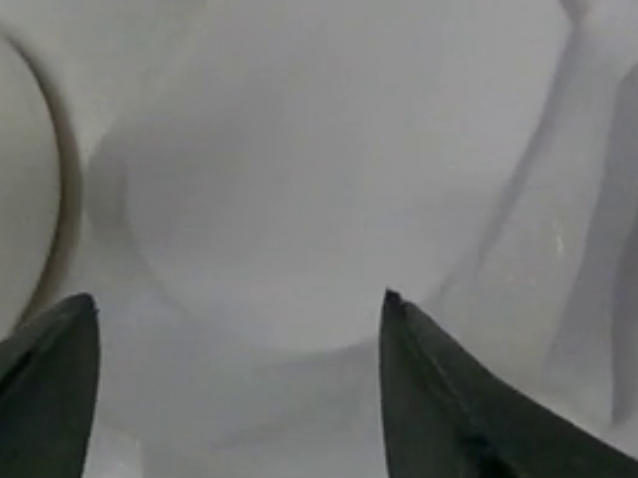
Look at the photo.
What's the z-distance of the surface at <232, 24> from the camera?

It's about 33.0 cm away.

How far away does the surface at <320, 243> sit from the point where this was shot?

About 31.1 cm.

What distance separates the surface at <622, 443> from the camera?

Its depth is about 28.7 cm.

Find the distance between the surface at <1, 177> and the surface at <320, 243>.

Approximately 12.9 cm.

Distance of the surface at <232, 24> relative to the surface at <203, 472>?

Around 15.6 cm.

